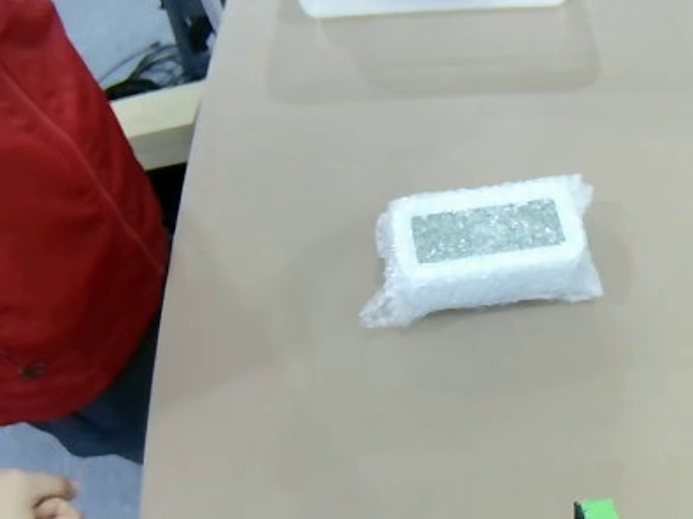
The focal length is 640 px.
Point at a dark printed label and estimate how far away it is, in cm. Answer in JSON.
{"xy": [486, 251], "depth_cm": 44.6}
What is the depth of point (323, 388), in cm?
47.9
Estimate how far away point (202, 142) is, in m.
0.587
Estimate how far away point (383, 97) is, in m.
0.583
